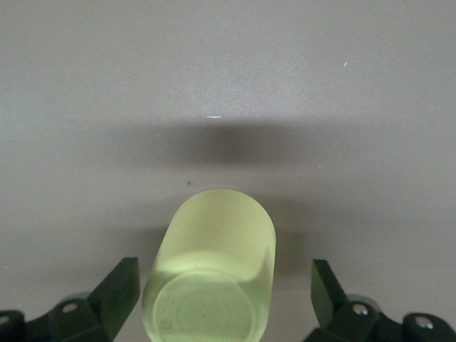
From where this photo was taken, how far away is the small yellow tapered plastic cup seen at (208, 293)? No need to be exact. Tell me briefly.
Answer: Somewhere near 12 centimetres.
